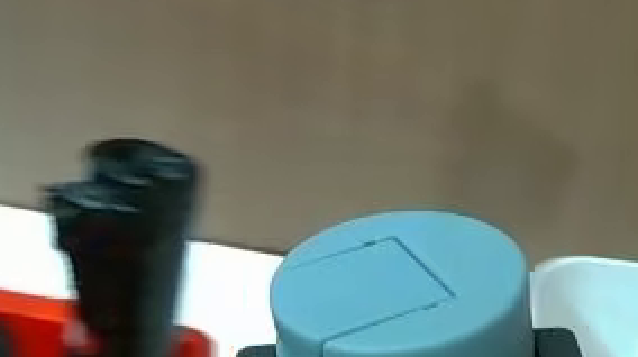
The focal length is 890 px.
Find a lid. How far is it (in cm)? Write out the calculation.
Location: (398, 306)
Edges: (278, 345), (528, 315)
Size in pixels = √((528 − 278)² + (345 − 315)²) = 252 px
Physical size ≈ 4.1 cm
Distance from the camera = focal length × physical size ÷ size in pixels = 890 × 4.1 ÷ 252 = 14.5 cm
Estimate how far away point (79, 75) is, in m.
0.538
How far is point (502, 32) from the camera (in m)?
0.479
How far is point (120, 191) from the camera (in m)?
0.323
